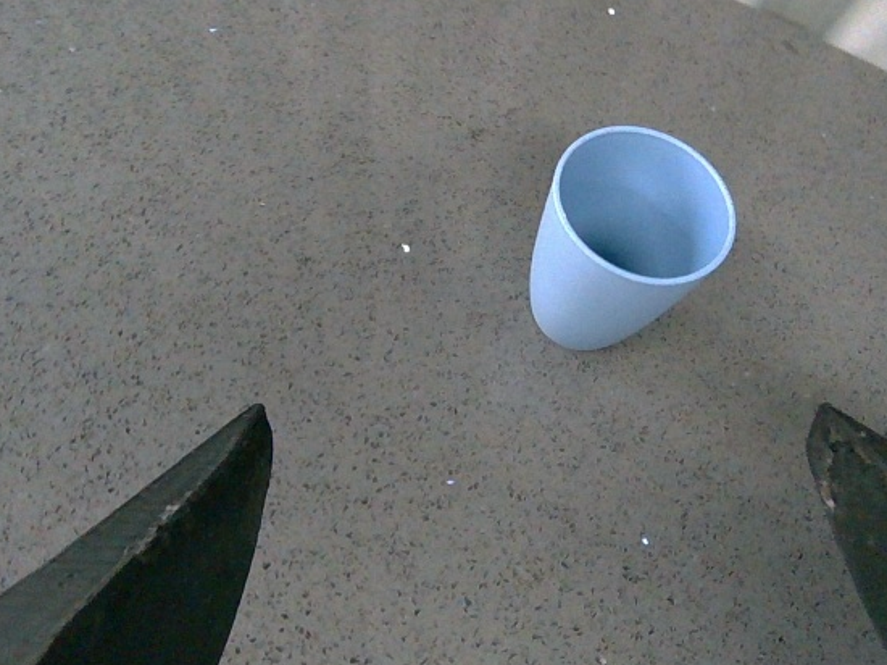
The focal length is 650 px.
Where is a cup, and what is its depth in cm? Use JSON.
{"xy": [637, 225], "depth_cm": 32.4}
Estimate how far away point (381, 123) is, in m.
0.404
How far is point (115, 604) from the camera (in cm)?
6.3
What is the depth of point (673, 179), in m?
0.294
